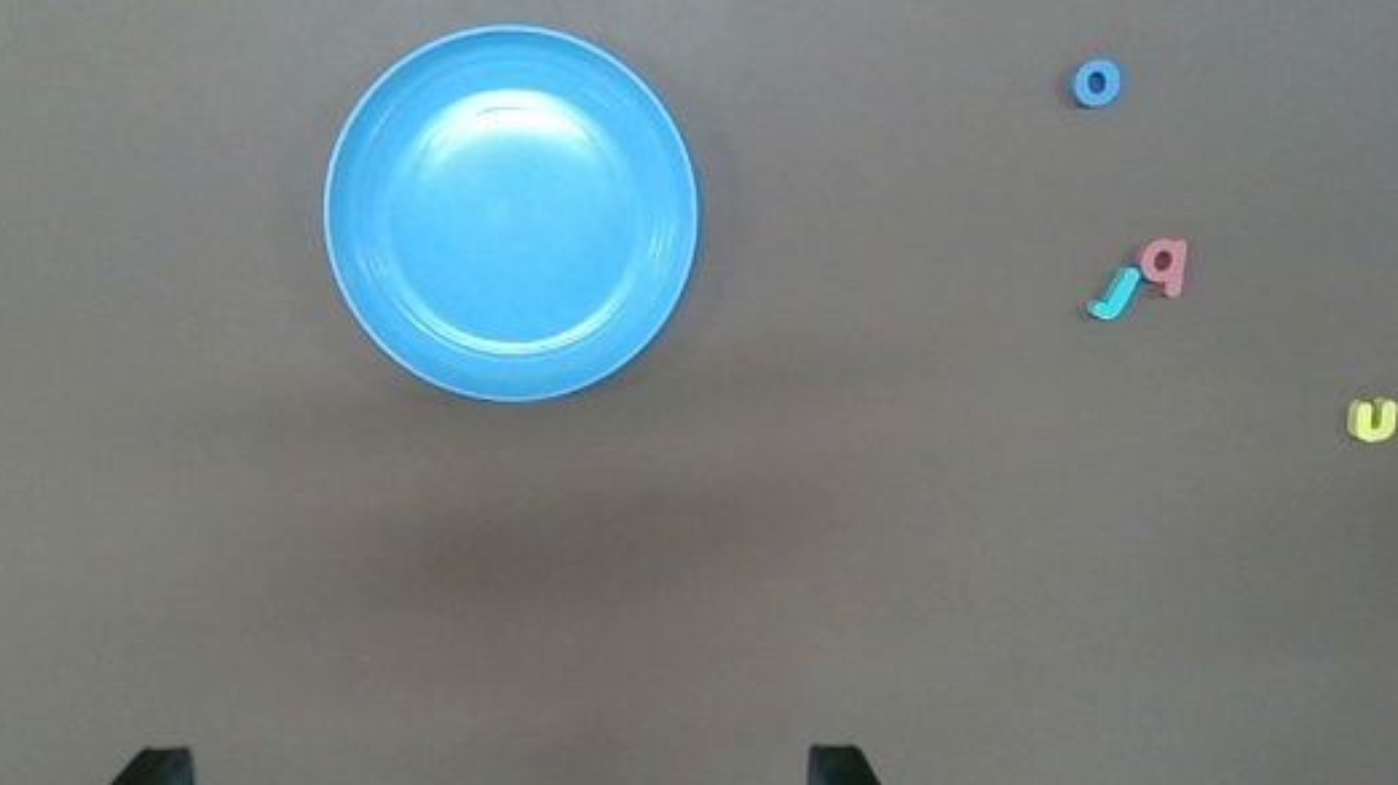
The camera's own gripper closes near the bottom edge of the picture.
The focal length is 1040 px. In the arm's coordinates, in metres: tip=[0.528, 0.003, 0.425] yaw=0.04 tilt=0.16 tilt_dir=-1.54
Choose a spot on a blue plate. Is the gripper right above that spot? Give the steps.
Blue plate: at (512, 215)
Spot straight below the gripper: (551, 301)
Gap right in the image ≈ -0.020 m
Gap up in the image ≈ 0.048 m
Image right, in the arm's axes = (cos(yaw), sin(yaw)) = (cos(0.04), sin(0.04)) = (0.999, 0.040)
Image up, in the arm's axes = (-sin(yaw), cos(yaw)) = (-0.040, 0.999)
Move = gap right · image right + gap up · image up = -0.020 · (0.999, 0.040) + 0.048 · (-0.040, 0.999) = (-0.022, 0.047) m
New position = tip + move = (0.528, 0.003) + (-0.022, 0.047) = (0.506, 0.050) m
Distance to move = √((-0.022)² + 0.047²) = 0.052 m
Lined up (within 0.02 m)? 0.052 ≥ 0.02, so no
